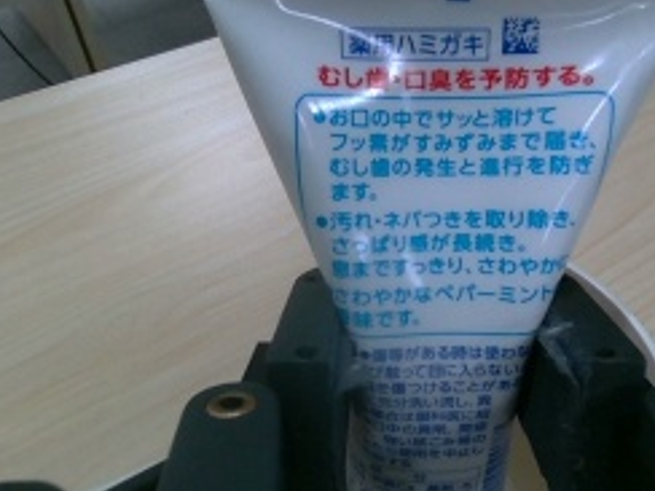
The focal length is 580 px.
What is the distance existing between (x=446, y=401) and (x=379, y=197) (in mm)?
31

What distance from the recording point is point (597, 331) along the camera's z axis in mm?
79

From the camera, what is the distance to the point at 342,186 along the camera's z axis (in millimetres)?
79

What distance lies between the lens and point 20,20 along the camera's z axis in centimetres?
138.5

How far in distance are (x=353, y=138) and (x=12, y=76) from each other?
5.143 feet

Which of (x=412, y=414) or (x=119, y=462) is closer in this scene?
(x=412, y=414)

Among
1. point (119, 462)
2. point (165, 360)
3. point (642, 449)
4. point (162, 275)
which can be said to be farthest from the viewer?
point (162, 275)

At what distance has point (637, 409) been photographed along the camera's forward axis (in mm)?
71

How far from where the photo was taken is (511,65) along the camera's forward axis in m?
0.072

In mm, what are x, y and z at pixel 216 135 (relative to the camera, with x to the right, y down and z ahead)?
(-56, -56, 305)

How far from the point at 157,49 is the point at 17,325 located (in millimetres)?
1489

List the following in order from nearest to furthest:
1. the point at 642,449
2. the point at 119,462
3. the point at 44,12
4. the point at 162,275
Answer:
1. the point at 642,449
2. the point at 119,462
3. the point at 162,275
4. the point at 44,12

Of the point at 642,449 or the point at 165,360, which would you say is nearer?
the point at 642,449

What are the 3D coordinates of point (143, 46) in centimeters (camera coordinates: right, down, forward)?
(-46.4, -50.5, 155.3)

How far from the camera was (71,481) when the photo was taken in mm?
190

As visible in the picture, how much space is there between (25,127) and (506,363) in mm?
298

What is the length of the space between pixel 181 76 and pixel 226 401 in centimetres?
29.7

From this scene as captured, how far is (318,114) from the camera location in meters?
0.077

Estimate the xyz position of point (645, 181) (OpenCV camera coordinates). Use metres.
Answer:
(0.159, -0.032, 0.279)

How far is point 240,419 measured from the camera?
0.068m

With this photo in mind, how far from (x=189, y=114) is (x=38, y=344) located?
14.4cm

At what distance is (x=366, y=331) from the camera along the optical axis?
0.272ft

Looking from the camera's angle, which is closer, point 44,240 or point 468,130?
point 468,130
